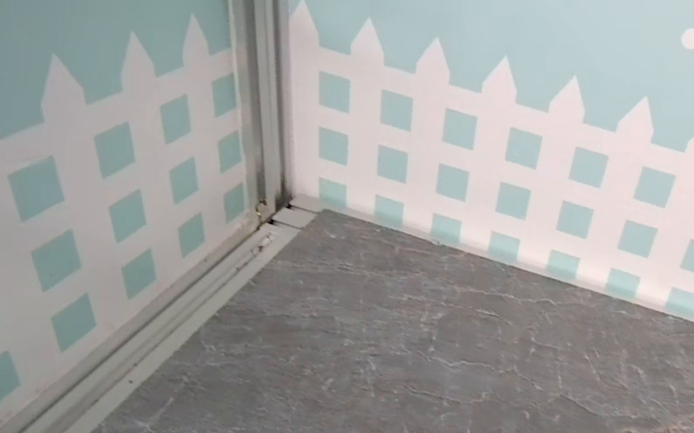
Of the point at (x=227, y=367) and the point at (x=203, y=204), the camera is closer to the point at (x=227, y=367).
From where the picture was taken, the point at (x=333, y=408) is about 388 mm away.
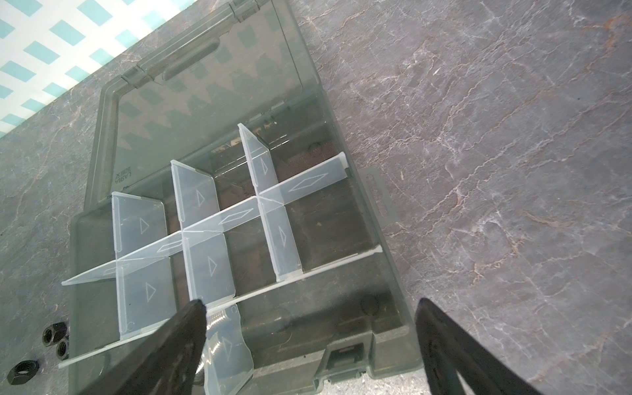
Of the point at (x=181, y=334) and the point at (x=223, y=16), the camera is closer to the point at (x=181, y=334).
From where the picture was taken, the point at (x=247, y=43) is about 284 mm away.
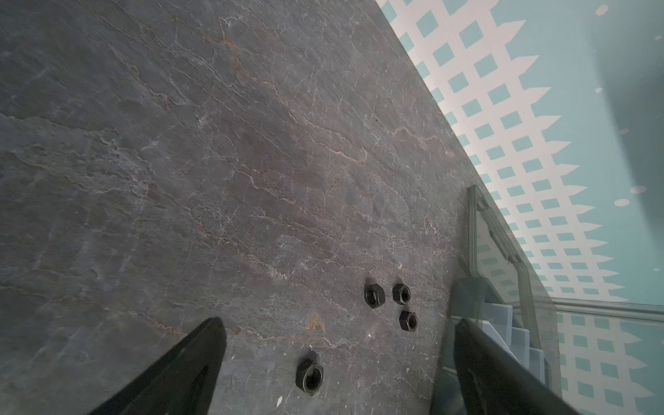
Of the point at (x=246, y=285) and the point at (x=67, y=294), the camera is closer to the point at (x=67, y=294).
From where the picture was taken, the point at (x=349, y=269) is about 255 mm away.
